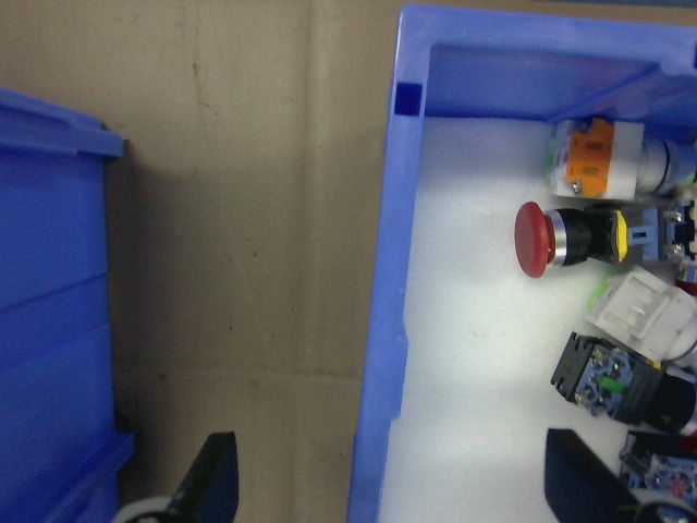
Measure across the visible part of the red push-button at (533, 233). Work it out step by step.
Real size ≈ 3.7 cm
Opposite edges: (533, 202), (533, 277)
Size in the image = 277 - 202 = 75 px
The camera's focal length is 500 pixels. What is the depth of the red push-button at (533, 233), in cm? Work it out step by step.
Distance from the camera = focal length * real size / size in the image = 500 * 3.7 / 75 = 24.7 cm
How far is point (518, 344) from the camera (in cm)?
28.2
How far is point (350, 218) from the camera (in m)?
0.298
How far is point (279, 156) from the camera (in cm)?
29.6
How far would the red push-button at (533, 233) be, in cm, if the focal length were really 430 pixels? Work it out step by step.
Distance from the camera = focal length * real size / size in the image = 430 * 3.7 / 75 = 21.2 cm
